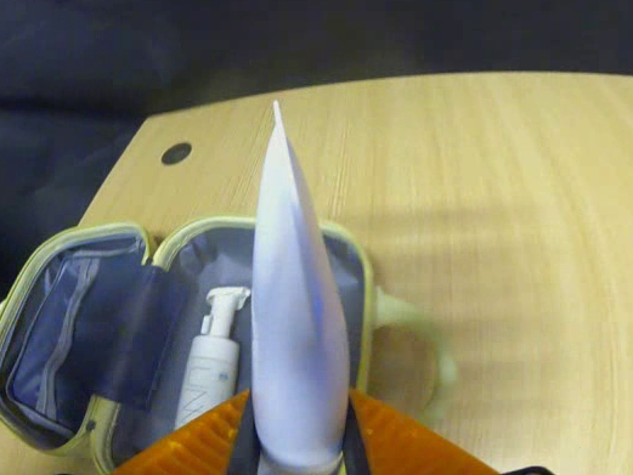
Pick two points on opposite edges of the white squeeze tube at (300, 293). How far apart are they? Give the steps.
Real size ≈ 2.4 cm
Edge pixels: (251, 295), (338, 293)
Size in pixels = √((338 − 251)² + (295 − 293)²) = 87 px
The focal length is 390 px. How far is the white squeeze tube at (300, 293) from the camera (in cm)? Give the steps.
Depth = focal length × real size ÷ size in pixels = 390 × 2.4 ÷ 87 = 10.8 cm
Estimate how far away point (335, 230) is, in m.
0.340
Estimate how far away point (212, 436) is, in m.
0.107
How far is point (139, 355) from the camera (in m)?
0.316
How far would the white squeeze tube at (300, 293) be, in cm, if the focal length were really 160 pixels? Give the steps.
Depth = focal length × real size ÷ size in pixels = 160 × 2.4 ÷ 87 = 4.4 cm
